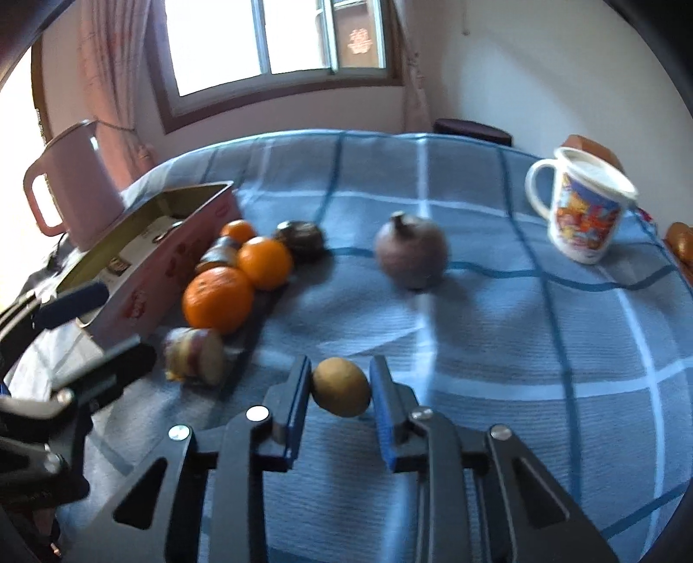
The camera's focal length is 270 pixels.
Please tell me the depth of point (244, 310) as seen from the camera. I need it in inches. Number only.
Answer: 6
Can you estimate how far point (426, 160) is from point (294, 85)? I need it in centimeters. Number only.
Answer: 136
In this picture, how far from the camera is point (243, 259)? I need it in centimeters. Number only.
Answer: 18
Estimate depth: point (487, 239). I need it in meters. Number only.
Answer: 0.21
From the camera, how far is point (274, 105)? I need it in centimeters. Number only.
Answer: 111
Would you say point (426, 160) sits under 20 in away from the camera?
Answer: yes
